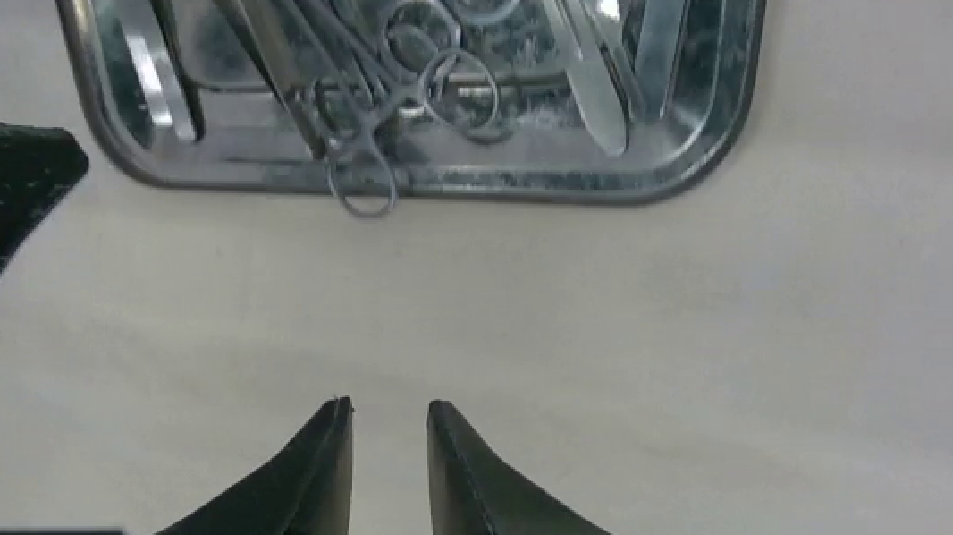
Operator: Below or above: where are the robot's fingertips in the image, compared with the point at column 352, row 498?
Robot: above
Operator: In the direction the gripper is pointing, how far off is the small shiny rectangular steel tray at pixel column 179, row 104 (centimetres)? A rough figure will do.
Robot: 17 cm
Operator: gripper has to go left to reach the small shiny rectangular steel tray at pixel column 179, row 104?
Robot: yes
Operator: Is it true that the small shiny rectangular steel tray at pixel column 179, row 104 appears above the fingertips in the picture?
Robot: yes
